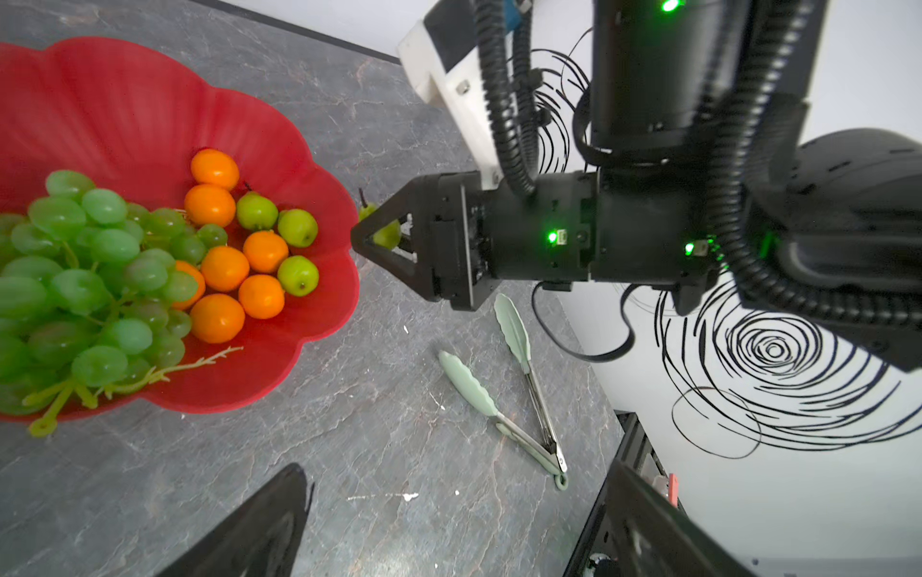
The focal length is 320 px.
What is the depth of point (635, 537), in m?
0.08
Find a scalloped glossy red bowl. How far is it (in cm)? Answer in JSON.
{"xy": [107, 111], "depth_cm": 23.0}
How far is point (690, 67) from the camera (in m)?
0.11
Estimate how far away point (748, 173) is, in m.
0.12
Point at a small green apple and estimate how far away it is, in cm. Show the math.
Position in the image: (257, 213)
Opposite edges: (247, 229), (264, 197)
Span in the image = √((264 − 247)² + (229 − 197)²) = 36 px
Physical span ≈ 2.9 cm
Depth = focal length × physical span ÷ span in the image = 320 × 2.9 ÷ 36 = 25.8 cm
